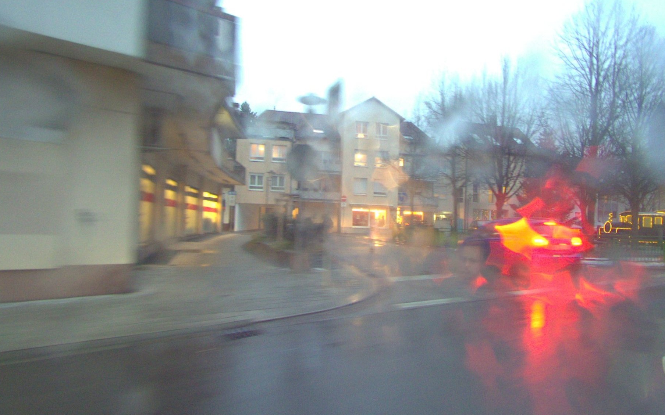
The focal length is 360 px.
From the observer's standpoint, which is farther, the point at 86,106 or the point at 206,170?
the point at 206,170

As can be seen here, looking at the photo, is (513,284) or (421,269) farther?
(421,269)

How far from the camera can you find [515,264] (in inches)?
360

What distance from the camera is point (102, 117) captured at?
237 inches

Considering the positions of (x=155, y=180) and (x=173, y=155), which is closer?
(x=155, y=180)

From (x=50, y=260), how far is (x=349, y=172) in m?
30.9

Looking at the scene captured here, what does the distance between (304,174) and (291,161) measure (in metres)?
0.44

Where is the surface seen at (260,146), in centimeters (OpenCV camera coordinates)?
(-698, -565, 3498)

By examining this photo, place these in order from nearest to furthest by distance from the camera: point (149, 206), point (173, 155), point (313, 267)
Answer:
point (313, 267) → point (149, 206) → point (173, 155)

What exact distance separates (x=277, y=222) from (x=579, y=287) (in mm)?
8820

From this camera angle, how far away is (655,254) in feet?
47.4

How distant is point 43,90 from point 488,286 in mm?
8745

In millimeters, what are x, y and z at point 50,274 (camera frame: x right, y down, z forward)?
(-4395, 1000, 5596)

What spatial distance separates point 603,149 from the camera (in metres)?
17.0

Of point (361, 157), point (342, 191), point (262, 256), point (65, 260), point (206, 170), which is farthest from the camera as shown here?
point (361, 157)

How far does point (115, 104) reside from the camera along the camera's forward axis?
6091 millimetres

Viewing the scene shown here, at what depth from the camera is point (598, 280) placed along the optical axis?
8846 millimetres

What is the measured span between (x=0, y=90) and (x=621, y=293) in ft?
37.7

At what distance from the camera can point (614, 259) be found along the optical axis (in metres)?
12.4

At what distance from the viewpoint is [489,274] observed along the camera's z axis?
9282mm

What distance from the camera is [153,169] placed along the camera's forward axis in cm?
1261

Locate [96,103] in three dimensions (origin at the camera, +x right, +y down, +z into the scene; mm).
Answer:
(-3885, -1656, 5958)

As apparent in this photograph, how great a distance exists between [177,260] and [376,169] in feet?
93.1
